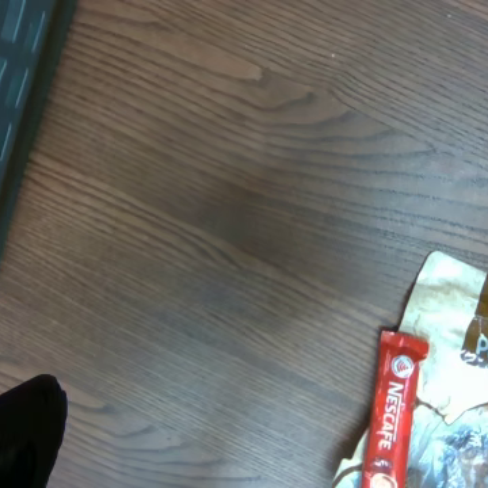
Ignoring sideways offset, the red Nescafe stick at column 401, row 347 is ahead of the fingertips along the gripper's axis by 17 cm.
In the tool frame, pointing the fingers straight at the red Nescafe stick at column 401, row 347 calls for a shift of 8 cm to the right and 13 cm down.
